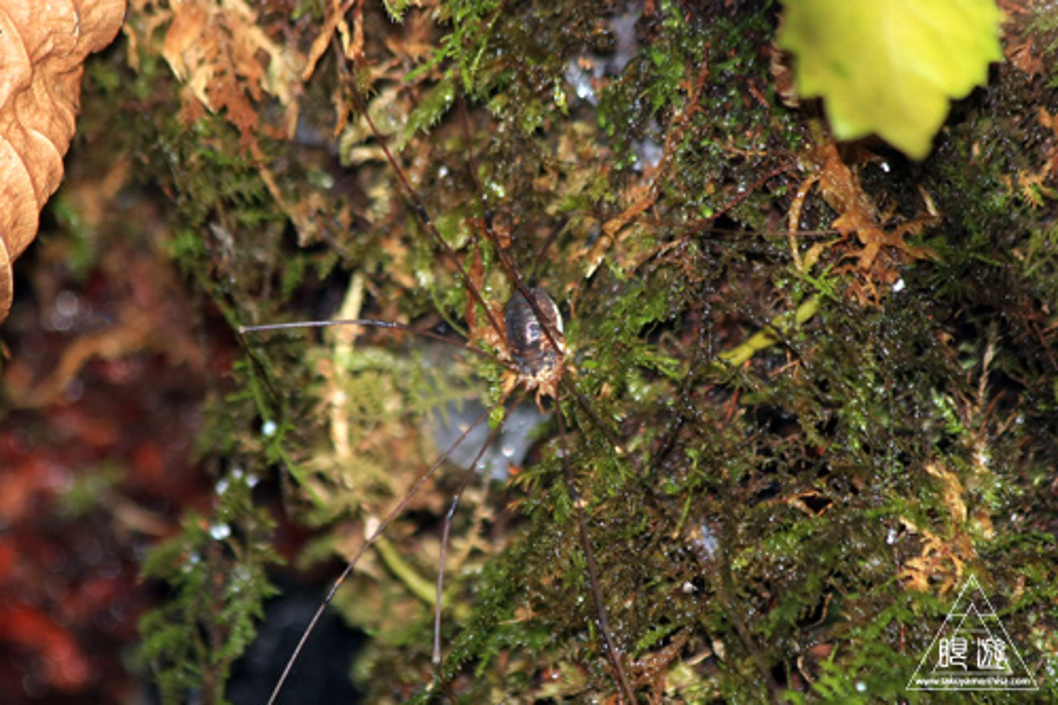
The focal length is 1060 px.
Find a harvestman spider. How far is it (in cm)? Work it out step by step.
Position in the image: (527, 373)
Opposite edges: (367, 115), (625, 699)
Apparent span = √((625 - 367)² + (699 - 115)²) = 638 px
Physical span ≈ 7.5 cm
Depth = focal length · physical span / apparent span = 1060 · 7.5 / 638 = 12.5 cm
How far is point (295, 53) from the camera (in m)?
0.132
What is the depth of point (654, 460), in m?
0.123
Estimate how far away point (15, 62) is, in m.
0.112
